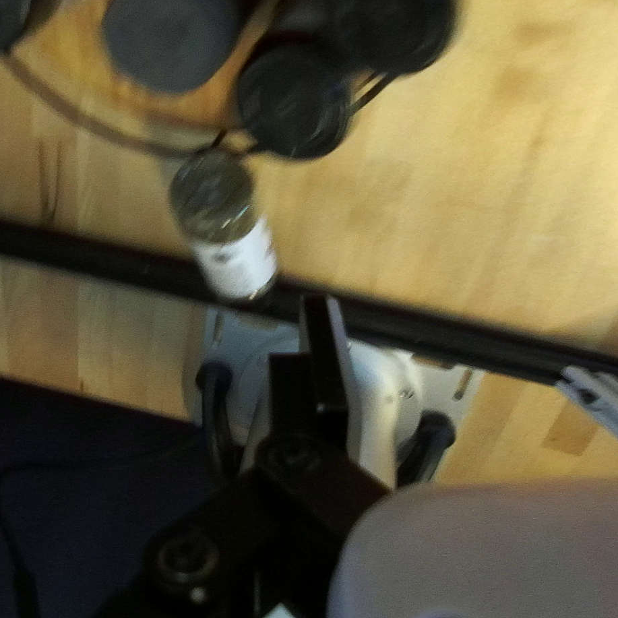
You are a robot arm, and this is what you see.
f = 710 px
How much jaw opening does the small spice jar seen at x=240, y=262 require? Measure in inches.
1.5 in

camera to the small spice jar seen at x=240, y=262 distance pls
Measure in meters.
0.379 m

